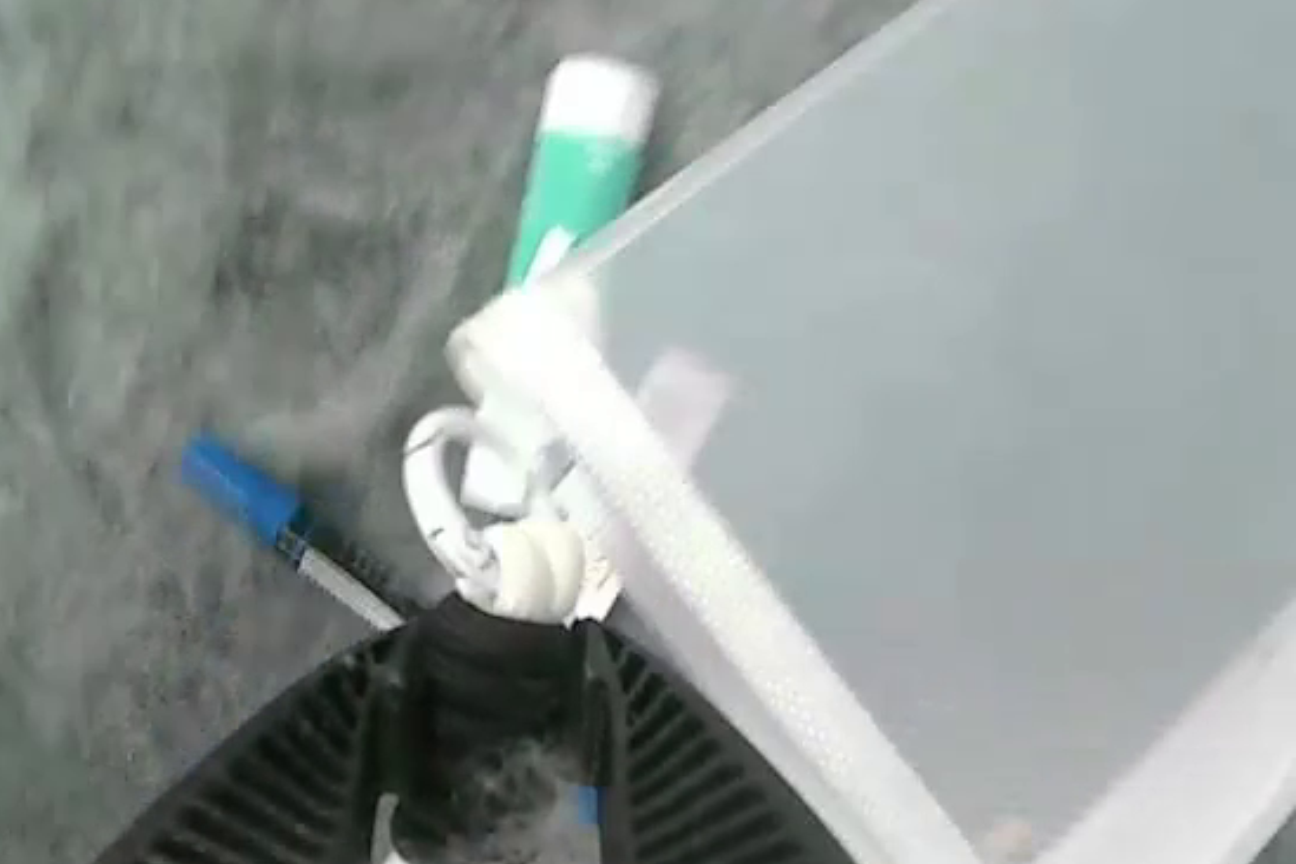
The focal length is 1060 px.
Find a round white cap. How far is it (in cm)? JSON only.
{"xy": [600, 95], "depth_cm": 20.2}
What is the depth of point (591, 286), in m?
0.209
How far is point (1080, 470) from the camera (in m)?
0.207
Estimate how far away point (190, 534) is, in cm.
22.0
